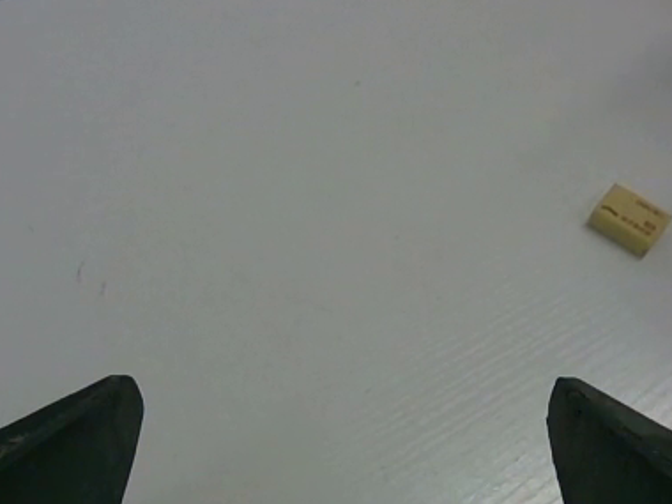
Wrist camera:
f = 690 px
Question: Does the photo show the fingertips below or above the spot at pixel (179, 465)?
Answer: Above.

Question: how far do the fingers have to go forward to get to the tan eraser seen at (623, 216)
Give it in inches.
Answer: Approximately 6.3 inches.

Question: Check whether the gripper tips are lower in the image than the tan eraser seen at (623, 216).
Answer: Yes.

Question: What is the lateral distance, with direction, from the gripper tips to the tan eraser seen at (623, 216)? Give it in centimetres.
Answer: 12.7 centimetres to the right.

